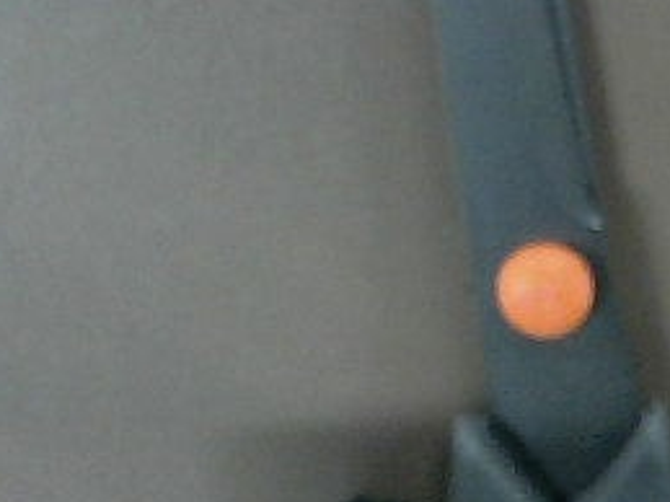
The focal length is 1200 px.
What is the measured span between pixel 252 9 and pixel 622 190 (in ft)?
0.147

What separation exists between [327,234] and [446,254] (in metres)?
0.014

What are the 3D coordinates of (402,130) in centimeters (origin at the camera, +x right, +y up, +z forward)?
(0.7, 1.3, 13.1)

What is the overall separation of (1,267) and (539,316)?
0.061 metres

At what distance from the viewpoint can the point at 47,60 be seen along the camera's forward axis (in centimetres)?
13.5

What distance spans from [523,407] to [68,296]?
53mm

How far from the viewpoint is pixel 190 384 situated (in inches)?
5.57

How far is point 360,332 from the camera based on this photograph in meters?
0.138

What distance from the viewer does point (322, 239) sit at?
0.136m

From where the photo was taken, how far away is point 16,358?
0.475 ft

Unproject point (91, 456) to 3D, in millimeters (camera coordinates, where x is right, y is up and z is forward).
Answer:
(-28, -24, 145)

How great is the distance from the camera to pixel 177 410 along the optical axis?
5.61 inches

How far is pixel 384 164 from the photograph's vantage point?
13.3 cm

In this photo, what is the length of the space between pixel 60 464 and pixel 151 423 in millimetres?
12

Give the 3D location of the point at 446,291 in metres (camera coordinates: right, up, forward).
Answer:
(0.013, -0.005, 0.135)

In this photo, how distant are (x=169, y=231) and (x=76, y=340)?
1.7 centimetres

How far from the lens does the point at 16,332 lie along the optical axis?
5.67 inches

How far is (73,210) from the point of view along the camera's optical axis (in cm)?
13.8
